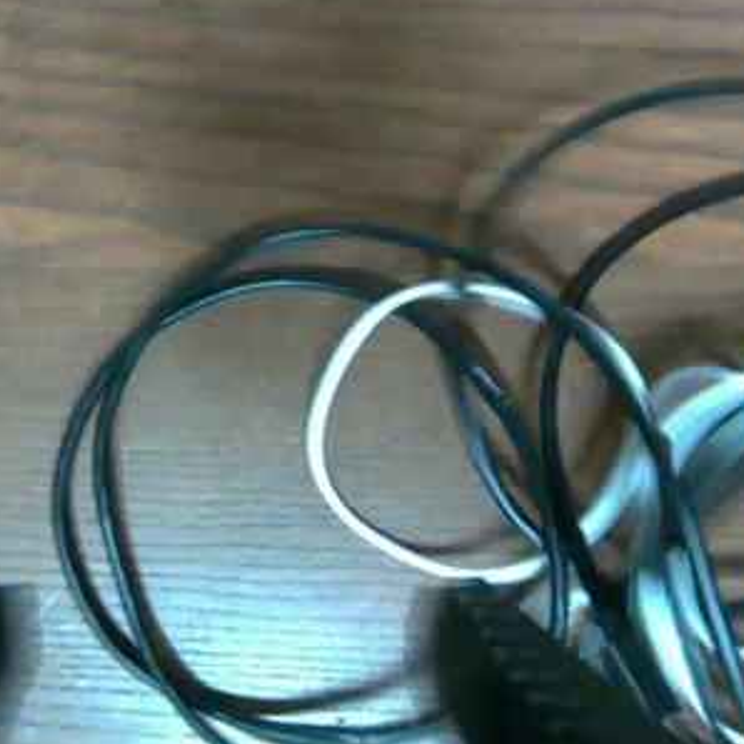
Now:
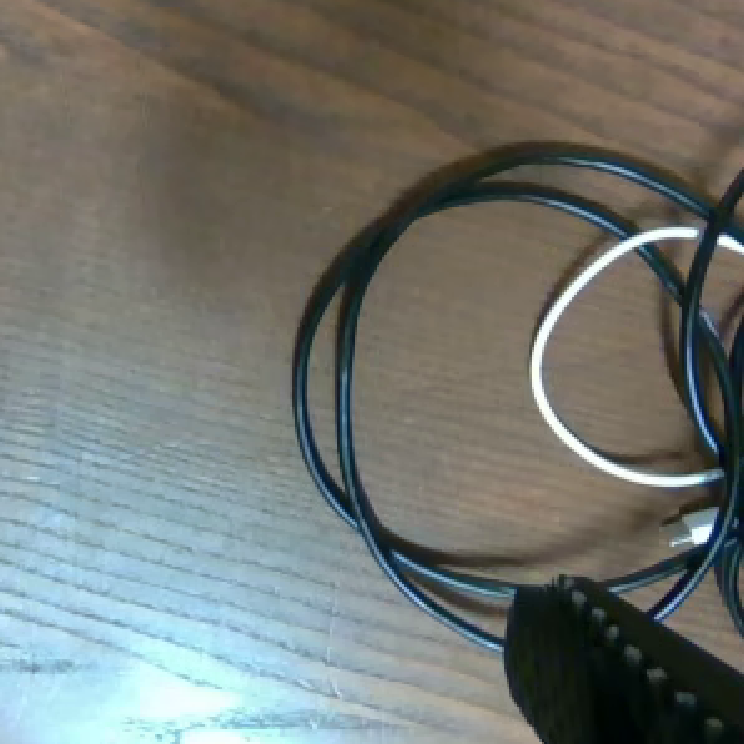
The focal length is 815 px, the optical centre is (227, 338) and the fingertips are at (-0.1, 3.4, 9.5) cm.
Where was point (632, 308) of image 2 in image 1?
[416, 375]
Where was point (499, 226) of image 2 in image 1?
[244, 320]
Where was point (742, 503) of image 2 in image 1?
[587, 579]
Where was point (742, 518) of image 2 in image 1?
[593, 597]
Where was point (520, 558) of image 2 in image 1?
[361, 687]
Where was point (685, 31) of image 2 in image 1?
[400, 66]
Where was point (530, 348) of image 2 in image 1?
[306, 449]
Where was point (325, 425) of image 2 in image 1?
[103, 580]
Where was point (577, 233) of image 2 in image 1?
[331, 308]
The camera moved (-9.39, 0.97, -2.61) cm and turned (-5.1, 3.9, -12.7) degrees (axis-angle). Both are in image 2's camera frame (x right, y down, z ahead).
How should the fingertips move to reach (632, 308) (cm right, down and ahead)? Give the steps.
Same point in image 1: (416, 375)
Lens distortion: small
With the camera's turn undone = (416, 375) rotated by (5.1, -3.9, 12.7) degrees = (354, 337)
Disparity in x = 354 − 632 = -278 px
Pixels from centre = 354 − 227 = 127 px
Depth = (focal length × move right − pixels from centre × move ahead) / disparity = (815 × (-9.39) − 127 × (-2.61)) / (-278) = (-7652.85 − (-331.47)) / (-278) = -7321.38 / (-278) = 26.3 cm
Right of the camera = (x − centre x) × depth / focal length = (632 − 227) × 26.3 / 815 = 13.1 cm
Down from the camera = (y − centre y) × depth / focal length = (308 − 338) × 26.3 / 815 = -1.0 cm
From the fingertips = (right, down, depth) − fingertips = (13.1, -1.0, 26.3) − (-0.1, 3.4, 9.5) = (13.2, -4.4, 16.8) cm
Would closing now pinch that exact spot? no
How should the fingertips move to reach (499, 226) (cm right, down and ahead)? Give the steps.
Same point in image 1: (244, 320)
Lens distortion: small
With the camera's turn undone = (244, 320) rotated by (5.1, -3.9, 12.7) degrees = (200, 246)
Disparity in x = 200 − 499 = -299 px
Pixels from centre = 200 − 227 = -27 px
Depth = (focal length × move right − pixels from centre × move ahead) / disparity = (815 × (-9.39) − (-27) × (-2.61)) / (-299) = (-7652.85 − 70.47) / (-299) = -7723.32 / (-299) = 25.8 cm
Right of the camera = (x − centre x) × depth / focal length = (499 − 227) × 25.8 / 815 = 8.6 cm
Down from the camera = (y − centre y) × depth / focal length = (226 − 338) × 25.8 / 815 = -3.5 cm
From the fingertips = (right, down, depth) − fingertips = (8.6, -3.5, 25.8) − (-0.1, 3.4, 9.5) = (8.7, -6.9, 16.3) cm
Would closing now pinch that exact spot? no
